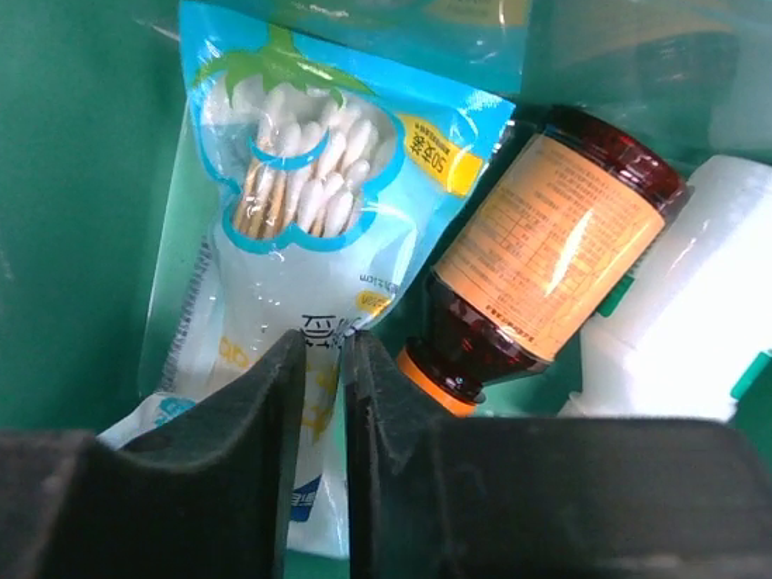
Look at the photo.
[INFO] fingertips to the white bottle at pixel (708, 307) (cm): 10.1
